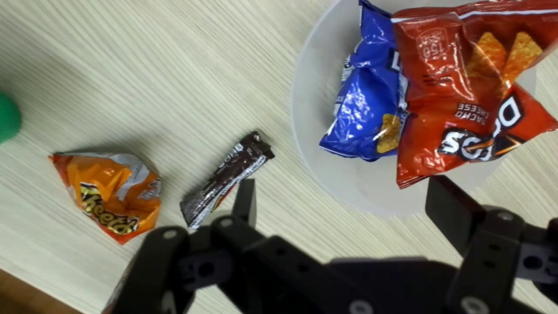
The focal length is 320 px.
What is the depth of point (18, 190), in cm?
34.8
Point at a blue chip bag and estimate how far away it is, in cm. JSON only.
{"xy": [371, 100], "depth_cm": 27.1}
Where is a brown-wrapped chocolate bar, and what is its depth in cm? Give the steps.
Position in the image: (227, 174)
Edges: (183, 216), (265, 141)
Size in the image = √((265 - 183)² + (216 - 141)²) = 111 px
Actual size ≈ 11.8 cm
Depth = focal length · actual size / size in the image = 320 · 11.8 / 111 = 34.0 cm
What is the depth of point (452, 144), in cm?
22.7
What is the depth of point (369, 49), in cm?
26.6
